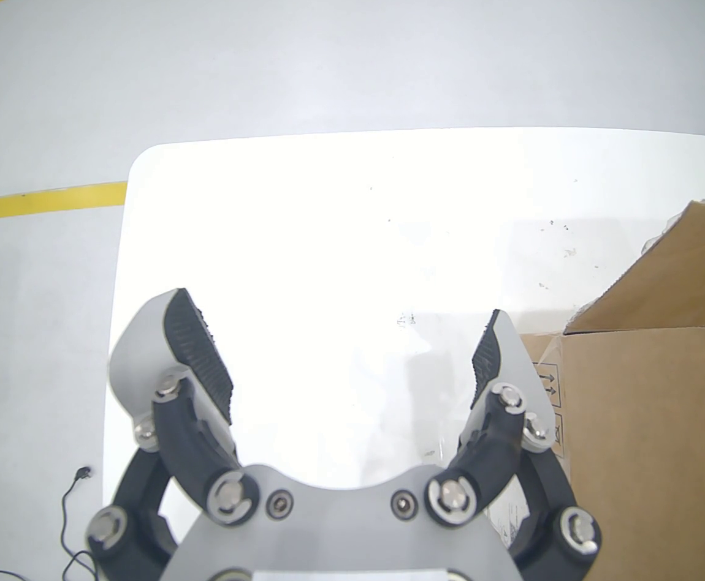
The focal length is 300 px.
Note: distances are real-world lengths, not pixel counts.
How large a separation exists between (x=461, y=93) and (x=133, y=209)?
0.567m

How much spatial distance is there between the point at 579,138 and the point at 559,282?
245 mm

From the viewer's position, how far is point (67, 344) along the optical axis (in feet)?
1.343

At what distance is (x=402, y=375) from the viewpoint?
0.359 meters

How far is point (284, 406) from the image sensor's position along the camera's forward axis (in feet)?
1.114

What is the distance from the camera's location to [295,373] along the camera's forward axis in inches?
13.94

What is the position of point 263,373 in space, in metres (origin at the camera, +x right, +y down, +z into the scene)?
(-0.108, 0.101, 0.350)

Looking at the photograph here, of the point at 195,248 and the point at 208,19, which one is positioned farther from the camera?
the point at 208,19

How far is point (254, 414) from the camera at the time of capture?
1.117 feet

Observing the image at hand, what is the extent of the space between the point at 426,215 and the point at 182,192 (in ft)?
1.197

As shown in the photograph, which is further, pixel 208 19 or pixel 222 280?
pixel 208 19

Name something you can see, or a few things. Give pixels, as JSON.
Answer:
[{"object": "box", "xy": [651, 400]}, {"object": "floor", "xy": [25, 520]}]

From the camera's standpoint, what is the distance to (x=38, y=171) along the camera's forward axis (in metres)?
0.483

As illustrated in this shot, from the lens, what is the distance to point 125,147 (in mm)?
492

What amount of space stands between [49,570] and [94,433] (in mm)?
194

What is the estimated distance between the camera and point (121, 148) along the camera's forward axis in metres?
0.491

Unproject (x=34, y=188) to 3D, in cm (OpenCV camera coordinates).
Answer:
(-57.3, -18.6, 47.3)
